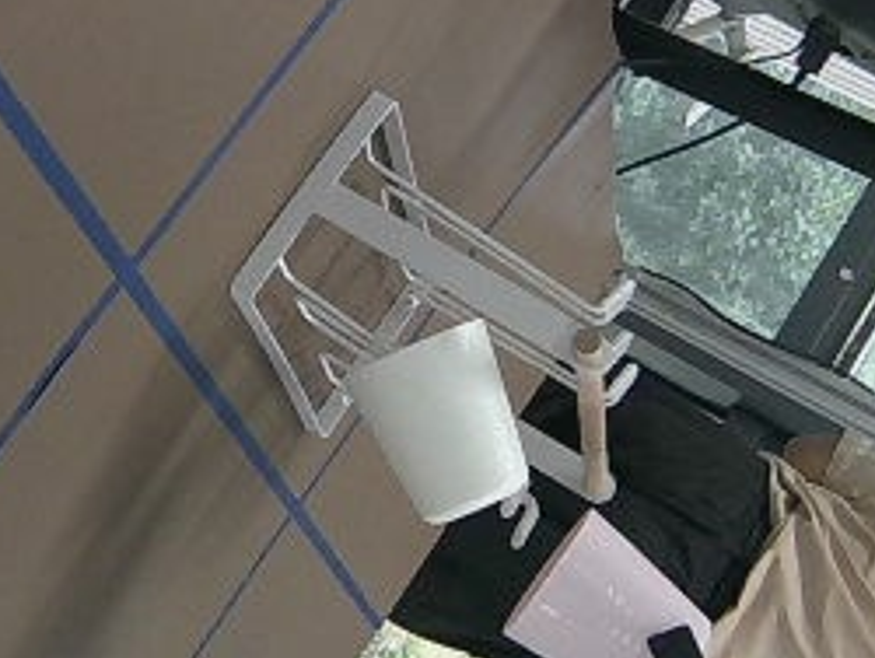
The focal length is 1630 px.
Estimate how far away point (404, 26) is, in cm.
83.8
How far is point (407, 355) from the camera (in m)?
0.771
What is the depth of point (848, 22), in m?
1.177
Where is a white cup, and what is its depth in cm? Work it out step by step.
Position in the image: (435, 404)
Opposite edges: (412, 344), (468, 513)
Size in pixels = √((468 - 412)² + (513 - 344)²) = 178 px
True size ≈ 8.5 cm
Distance = focal length × true size / size in pixels = 1630 × 8.5 / 178 = 77.8 cm
